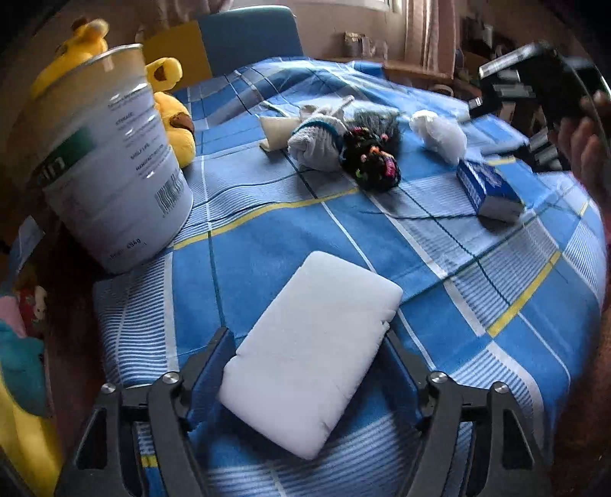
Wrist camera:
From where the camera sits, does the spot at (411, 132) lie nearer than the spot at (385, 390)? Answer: No.
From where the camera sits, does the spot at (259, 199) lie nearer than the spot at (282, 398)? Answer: No.
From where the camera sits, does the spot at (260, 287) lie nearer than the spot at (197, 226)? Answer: Yes.
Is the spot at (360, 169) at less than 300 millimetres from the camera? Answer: Yes.
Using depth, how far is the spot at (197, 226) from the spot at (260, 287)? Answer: 89 millimetres.
